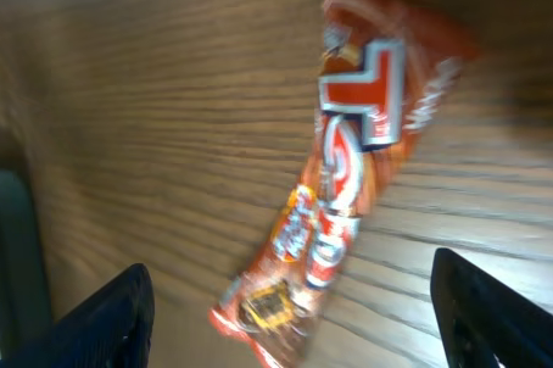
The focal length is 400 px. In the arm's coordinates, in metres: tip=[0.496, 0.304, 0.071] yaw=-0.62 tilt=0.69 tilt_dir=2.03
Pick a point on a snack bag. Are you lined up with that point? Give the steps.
Snack bag: at (397, 50)
Spot straight below the gripper: (394, 216)
Offset right in the picture: about 0.011 m
Offset up in the picture: about 0.061 m
Picture right, in the arm's axes = (cos(yaw), sin(yaw)) = (cos(-0.62), sin(-0.62)) = (0.814, -0.581)
Picture up, in the arm's axes = (-sin(yaw), cos(yaw)) = (0.581, 0.814)
Move = offset right * picture right + offset up * picture up = 0.011 * (0.814, -0.581) + 0.061 * (0.581, 0.814) = (0.044, 0.043) m
Target = tip + move = (0.496, 0.304) + (0.044, 0.043) = (0.540, 0.347) m
Distance to move = sqrt(0.044^2 + 0.043^2) = 0.062 m
Lined up (within 0.02 m)? 0.062 >= 0.02, so no
